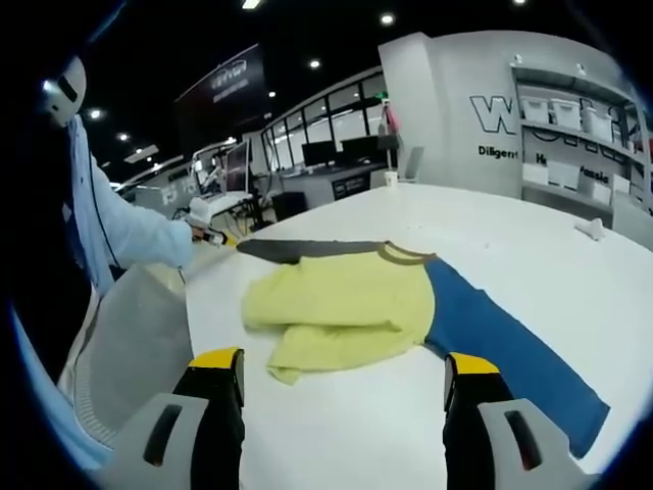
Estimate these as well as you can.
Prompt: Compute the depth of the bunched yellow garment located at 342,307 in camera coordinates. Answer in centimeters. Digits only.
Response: 33

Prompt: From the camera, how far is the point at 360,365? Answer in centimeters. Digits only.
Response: 23

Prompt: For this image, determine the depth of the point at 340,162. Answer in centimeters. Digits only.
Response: 290

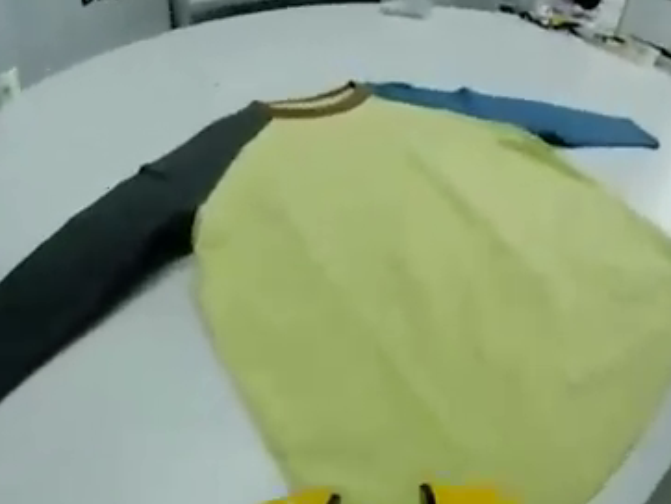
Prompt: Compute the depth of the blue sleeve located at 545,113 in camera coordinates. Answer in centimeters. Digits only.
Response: 43

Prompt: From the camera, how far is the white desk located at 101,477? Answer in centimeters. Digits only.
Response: 14

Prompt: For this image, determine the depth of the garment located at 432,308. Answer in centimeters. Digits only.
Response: 21

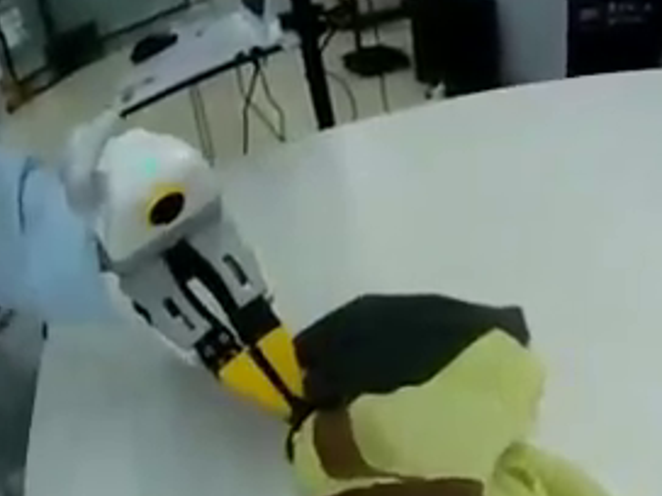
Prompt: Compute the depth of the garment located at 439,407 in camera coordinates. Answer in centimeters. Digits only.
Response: 28

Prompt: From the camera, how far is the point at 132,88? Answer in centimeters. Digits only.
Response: 74

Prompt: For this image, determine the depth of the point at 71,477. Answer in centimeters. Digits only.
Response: 35

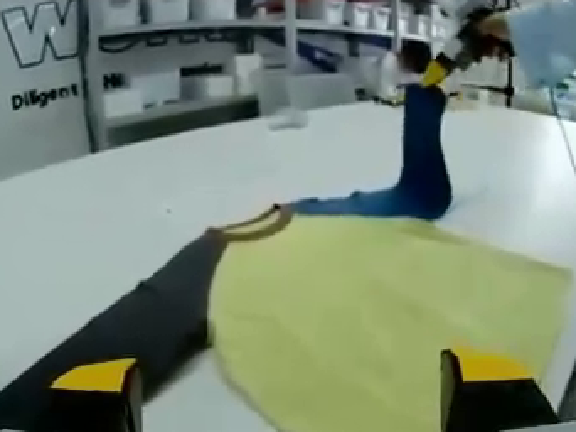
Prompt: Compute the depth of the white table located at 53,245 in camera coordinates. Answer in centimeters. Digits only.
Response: 47

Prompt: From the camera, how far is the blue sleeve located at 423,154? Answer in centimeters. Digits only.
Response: 52

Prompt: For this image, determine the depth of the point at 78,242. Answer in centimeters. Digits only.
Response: 48

